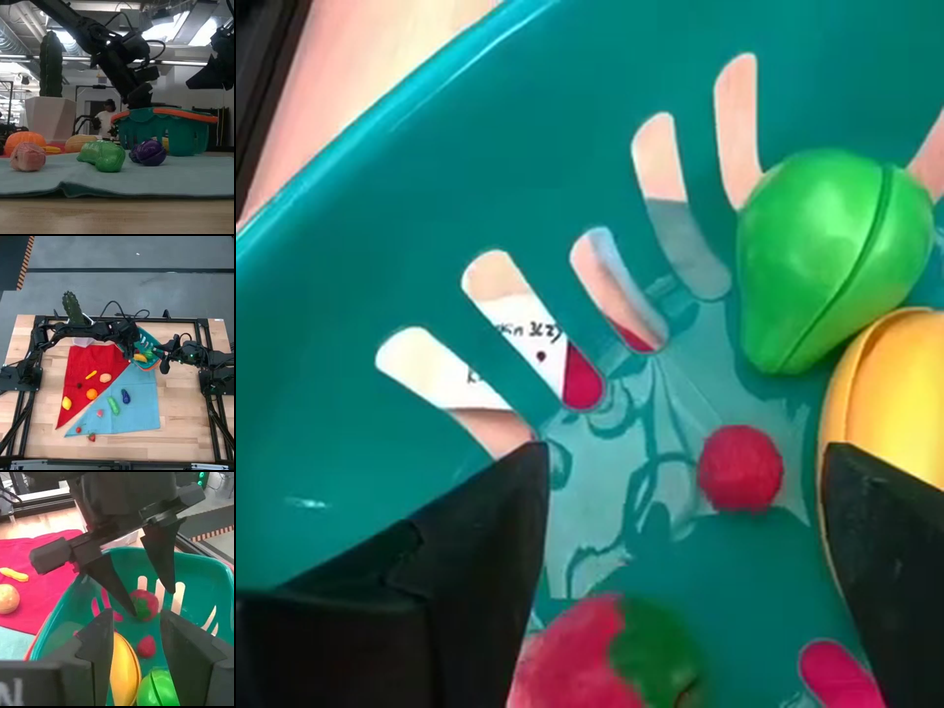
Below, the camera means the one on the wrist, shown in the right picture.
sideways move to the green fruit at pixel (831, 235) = right: 3.9 cm
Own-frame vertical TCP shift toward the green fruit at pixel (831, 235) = up
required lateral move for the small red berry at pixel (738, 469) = right
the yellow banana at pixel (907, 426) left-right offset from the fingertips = right: 5.4 cm
